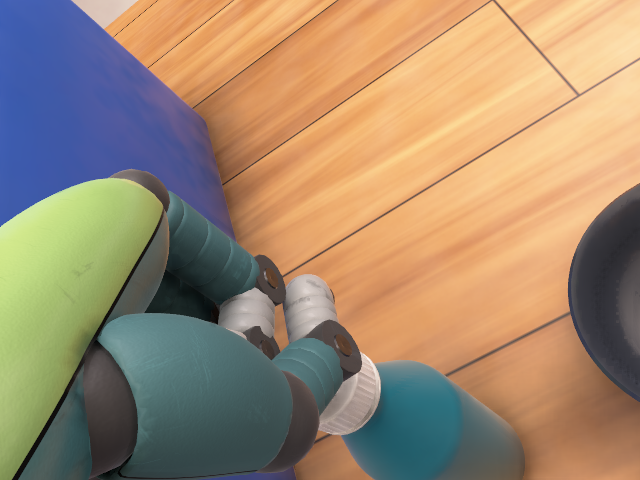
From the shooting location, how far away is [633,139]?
13.96 inches

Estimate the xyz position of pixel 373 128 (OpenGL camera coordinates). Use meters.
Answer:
(0.043, 0.090, -0.473)

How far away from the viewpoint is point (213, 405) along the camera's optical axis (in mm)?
101

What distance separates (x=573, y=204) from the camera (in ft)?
1.169

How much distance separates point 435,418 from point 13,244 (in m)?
0.168

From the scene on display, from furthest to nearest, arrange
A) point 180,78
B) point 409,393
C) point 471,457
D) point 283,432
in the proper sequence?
point 180,78 → point 471,457 → point 409,393 → point 283,432

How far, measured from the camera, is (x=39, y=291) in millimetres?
92

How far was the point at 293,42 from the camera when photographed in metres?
0.584

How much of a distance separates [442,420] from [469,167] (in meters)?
0.227

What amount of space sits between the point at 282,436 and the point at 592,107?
13.45 inches

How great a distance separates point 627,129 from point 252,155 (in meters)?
0.308

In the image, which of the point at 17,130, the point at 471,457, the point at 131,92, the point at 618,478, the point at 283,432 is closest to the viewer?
the point at 283,432

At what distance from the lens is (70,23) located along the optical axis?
0.447 meters

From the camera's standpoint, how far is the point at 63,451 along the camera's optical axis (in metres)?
0.080

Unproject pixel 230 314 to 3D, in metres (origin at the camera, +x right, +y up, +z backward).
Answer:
(-0.024, -0.020, -0.158)

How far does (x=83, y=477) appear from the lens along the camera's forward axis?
0.274ft

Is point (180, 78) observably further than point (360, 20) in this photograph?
Yes

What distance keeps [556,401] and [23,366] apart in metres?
0.293

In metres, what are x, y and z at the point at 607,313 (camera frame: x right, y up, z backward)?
(0.146, -0.037, -0.298)

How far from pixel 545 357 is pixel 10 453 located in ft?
0.994

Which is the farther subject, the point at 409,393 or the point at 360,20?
the point at 360,20

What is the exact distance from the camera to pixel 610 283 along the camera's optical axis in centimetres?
30.3

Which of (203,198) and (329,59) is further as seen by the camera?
(329,59)
